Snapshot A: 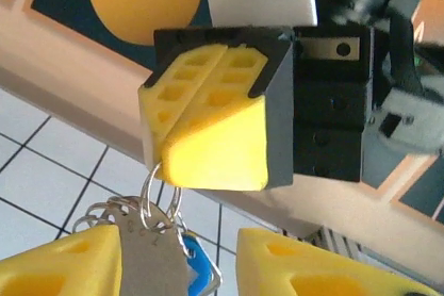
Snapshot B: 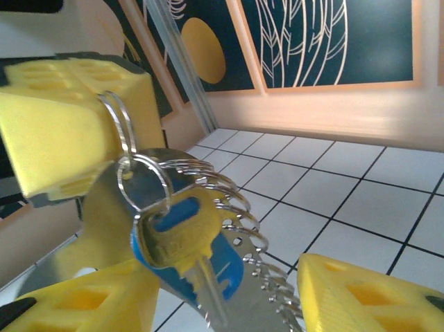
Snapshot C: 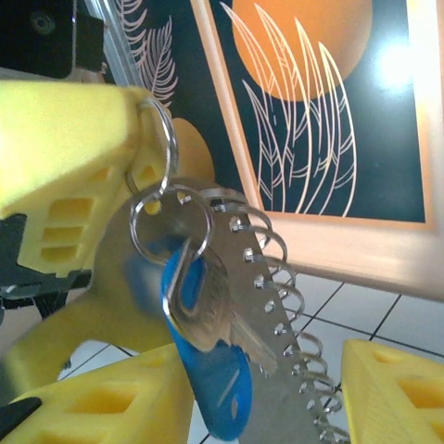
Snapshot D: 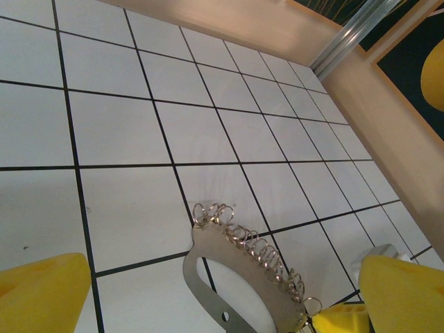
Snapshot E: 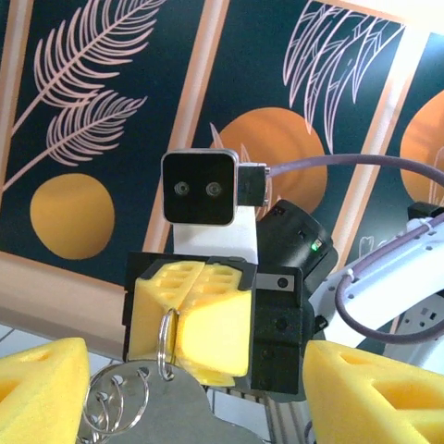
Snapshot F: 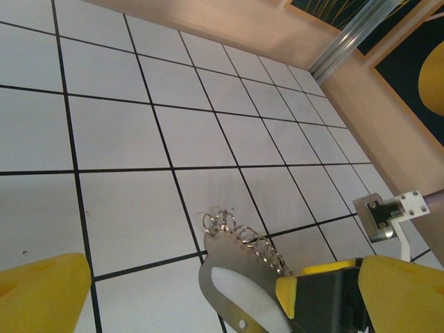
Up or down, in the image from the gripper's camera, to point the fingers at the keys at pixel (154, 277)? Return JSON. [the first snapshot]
{"estimate": "down"}
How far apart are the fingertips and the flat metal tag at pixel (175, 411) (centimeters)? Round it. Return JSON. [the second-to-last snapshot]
{"estimate_cm": 3}
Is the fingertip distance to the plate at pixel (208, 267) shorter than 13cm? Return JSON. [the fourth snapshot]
{"estimate": false}
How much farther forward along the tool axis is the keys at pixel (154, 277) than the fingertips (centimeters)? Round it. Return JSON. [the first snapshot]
{"estimate_cm": 2}
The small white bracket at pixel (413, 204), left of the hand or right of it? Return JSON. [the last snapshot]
{"estimate": "right"}
